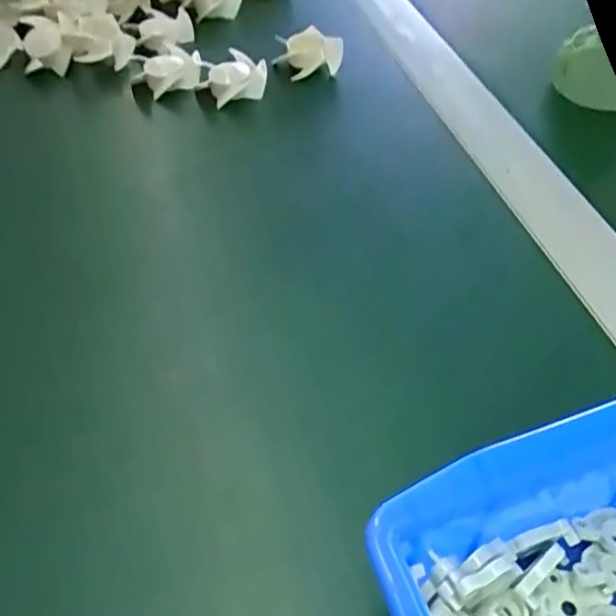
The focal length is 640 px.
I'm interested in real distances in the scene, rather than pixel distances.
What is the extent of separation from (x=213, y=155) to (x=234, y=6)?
126 millimetres

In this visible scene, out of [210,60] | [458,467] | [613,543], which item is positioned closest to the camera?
[458,467]

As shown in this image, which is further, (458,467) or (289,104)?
(289,104)

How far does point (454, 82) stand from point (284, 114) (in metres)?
0.110

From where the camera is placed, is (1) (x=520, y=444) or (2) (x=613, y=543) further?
(2) (x=613, y=543)

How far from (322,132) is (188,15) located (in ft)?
0.411

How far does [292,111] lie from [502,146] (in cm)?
12.7

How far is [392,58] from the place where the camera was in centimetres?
41.6

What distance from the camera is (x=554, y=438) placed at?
0.195 meters

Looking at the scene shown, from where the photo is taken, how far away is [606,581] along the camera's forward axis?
0.672ft

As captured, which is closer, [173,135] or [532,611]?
[532,611]

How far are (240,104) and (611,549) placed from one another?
0.302 m

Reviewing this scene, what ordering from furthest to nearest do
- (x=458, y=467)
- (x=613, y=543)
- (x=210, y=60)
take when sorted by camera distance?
(x=210, y=60)
(x=613, y=543)
(x=458, y=467)

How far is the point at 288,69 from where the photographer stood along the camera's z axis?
0.400m

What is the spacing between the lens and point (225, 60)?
1.270ft

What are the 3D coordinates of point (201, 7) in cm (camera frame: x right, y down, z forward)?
(-7.0, -19.7, 42.2)

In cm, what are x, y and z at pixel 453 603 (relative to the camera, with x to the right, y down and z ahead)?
(4.2, 8.6, 18.7)

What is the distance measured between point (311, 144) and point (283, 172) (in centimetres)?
2.5

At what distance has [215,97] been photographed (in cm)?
38.2

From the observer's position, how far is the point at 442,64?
416mm

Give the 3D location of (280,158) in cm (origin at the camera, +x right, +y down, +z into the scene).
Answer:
(-1.7, -9.2, 39.3)

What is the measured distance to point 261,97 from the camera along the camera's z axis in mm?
387

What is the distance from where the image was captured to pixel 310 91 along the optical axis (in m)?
0.397
